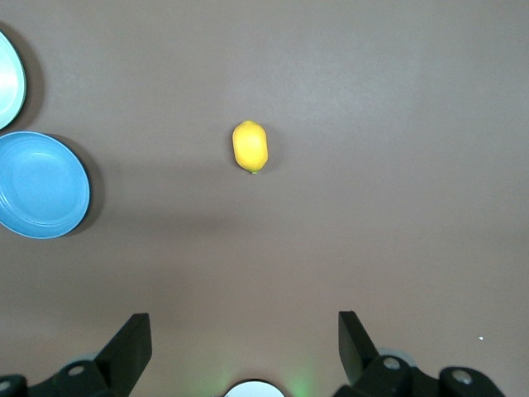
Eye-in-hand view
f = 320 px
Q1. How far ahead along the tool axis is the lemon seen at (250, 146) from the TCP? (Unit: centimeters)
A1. The lemon seen at (250, 146): 37 centimeters.

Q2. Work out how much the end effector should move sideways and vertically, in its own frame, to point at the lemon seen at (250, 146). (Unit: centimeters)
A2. Move 1 centimeter left and 10 centimeters up.

